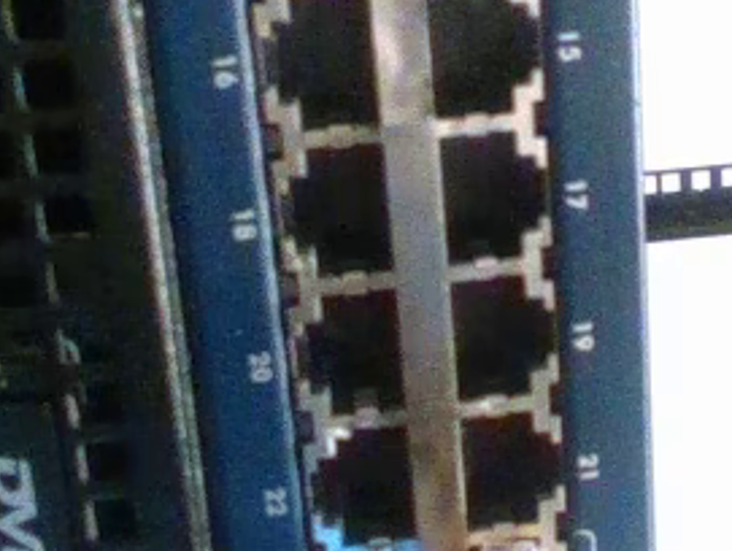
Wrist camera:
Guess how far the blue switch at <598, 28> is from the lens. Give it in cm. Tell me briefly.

Roughly 15.1 cm from the viewpoint.

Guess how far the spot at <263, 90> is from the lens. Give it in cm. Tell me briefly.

Roughly 15.1 cm from the viewpoint.

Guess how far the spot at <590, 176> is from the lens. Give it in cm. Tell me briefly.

Roughly 15.5 cm from the viewpoint.

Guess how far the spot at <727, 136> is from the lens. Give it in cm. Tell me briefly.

Roughly 203.8 cm from the viewpoint.

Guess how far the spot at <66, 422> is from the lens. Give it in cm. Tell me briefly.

Roughly 14.8 cm from the viewpoint.

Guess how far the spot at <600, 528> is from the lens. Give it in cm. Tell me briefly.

Roughly 16.6 cm from the viewpoint.

